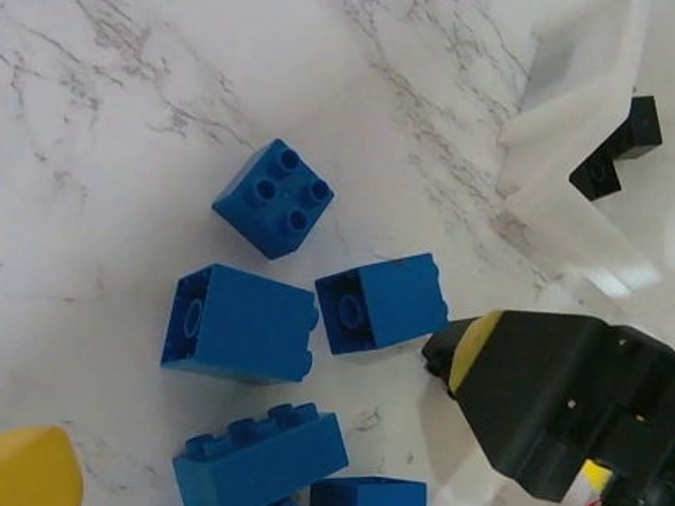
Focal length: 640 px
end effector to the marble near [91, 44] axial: 16 cm
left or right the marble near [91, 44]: left
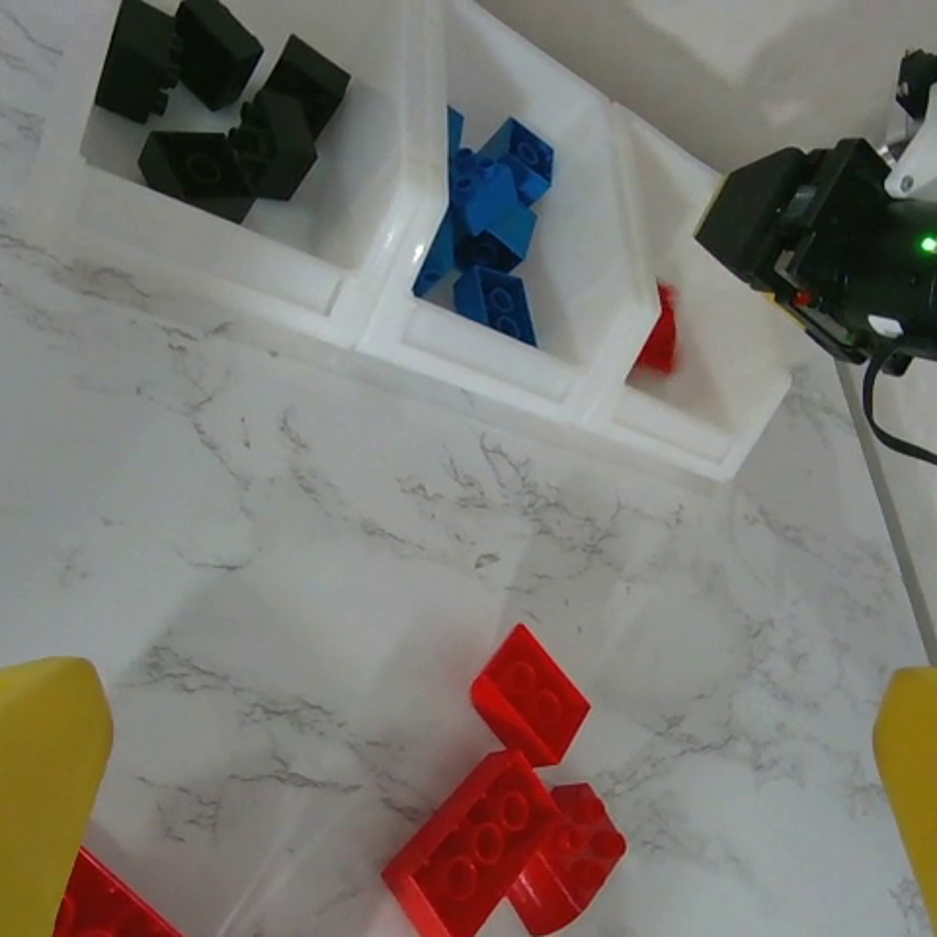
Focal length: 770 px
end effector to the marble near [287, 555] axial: 16 cm
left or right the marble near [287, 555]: left
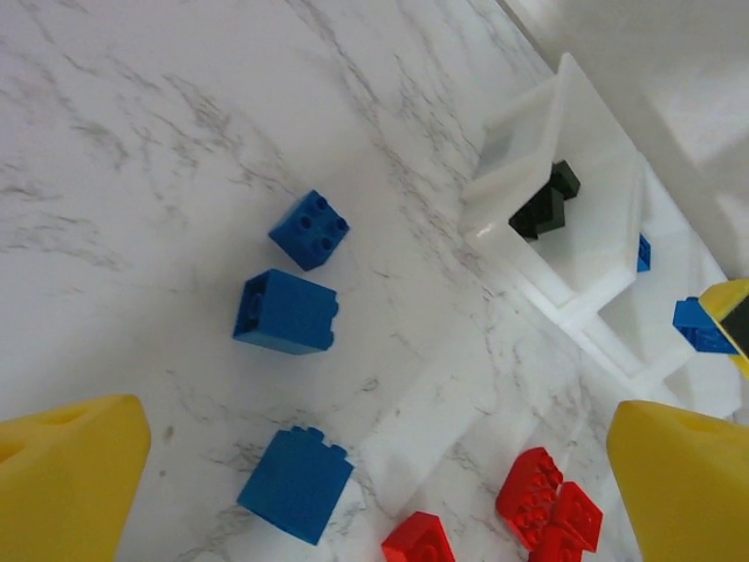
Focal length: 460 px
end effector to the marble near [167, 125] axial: 17 cm
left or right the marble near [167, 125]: left
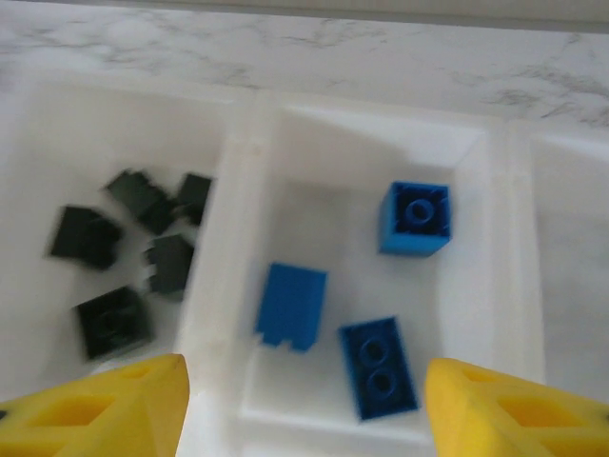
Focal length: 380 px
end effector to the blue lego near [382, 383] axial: 7 cm
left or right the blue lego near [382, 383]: right
